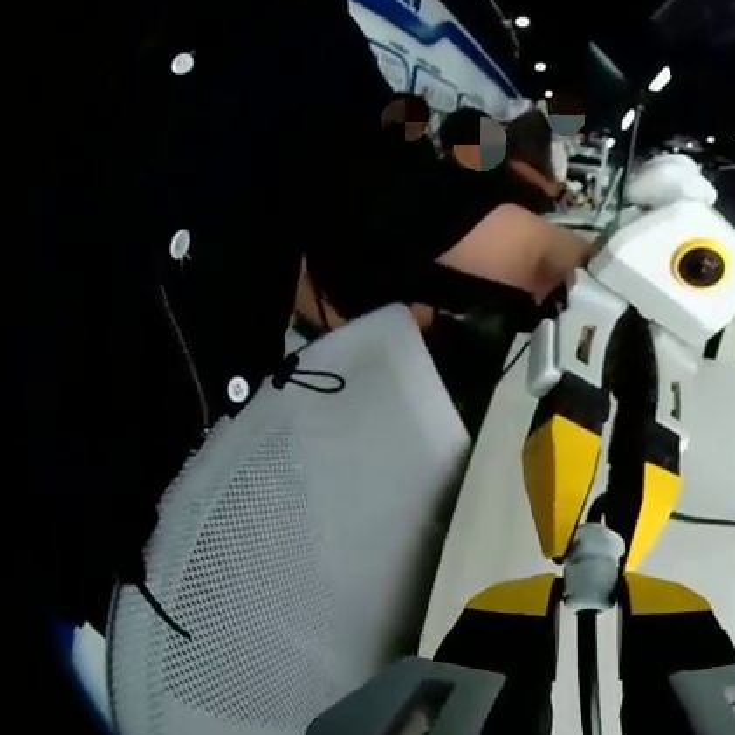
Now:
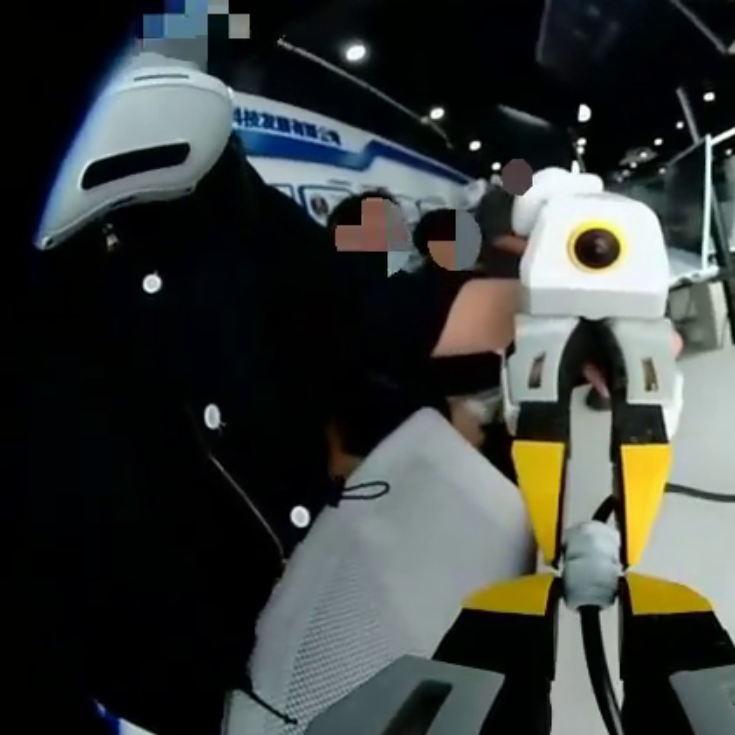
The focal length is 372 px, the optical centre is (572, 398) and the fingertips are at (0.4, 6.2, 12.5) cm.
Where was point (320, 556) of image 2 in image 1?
[246, 437]
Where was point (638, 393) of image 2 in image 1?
[665, 415]
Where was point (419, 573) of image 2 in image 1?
[344, 484]
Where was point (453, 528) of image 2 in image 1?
[390, 443]
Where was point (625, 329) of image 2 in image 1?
[665, 342]
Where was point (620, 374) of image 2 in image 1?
[653, 387]
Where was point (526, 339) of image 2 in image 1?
[580, 301]
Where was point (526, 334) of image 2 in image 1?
[581, 295]
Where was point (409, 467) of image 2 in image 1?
[367, 365]
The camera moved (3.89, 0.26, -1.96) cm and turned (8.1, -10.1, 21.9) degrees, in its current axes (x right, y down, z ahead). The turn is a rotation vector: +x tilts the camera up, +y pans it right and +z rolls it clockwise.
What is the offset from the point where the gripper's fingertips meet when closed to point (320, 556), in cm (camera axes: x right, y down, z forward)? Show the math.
In image 1: (246, 437)
Lens distortion: too large to triangulate
Estimated depth: about 20.8 cm
Right of the camera: about -18.5 cm
Down from the camera: about 11.5 cm
From the fingertips = (right, down, depth) - fingertips = (-18.5, 11.5, 20.8) - (0.4, 6.2, 12.5) = (-18.9, 5.3, 8.3) cm
Would closing now pinch that exact spot? no
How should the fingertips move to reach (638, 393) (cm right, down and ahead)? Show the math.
In image 1: (665, 415)
Lens distortion: small
Without the rotation = (665, 415) rotated by (-8.1, 10.1, -21.9) degrees = (748, 418)
Parallax in x = 748 - 638 = 110 px
Pixels from centre = 748 - 572 = 176 px
Depth = (focal length * move right - pixels from centre * move ahead) / parallax = (372 * 3.89 - 176 * (-1.96)) / 110 = (1447.08 - (-344.96)) / 110 = 1792.04 / 110 = 16.3 cm
Right of the camera = (x - centre x) * depth / focal length = (638 - 572) * 16.3 / 372 = 2.9 cm
Down from the camera = (y - centre y) * depth / focal length = (393 - 398) * 16.3 / 372 = -0.2 cm
From the fingertips = (right, down, depth) - fingertips = (2.9, -0.2, 16.3) - (0.4, 6.2, 12.5) = (2.5, -6.4, 3.8) cm
Would closing now pinch that exact spot? no
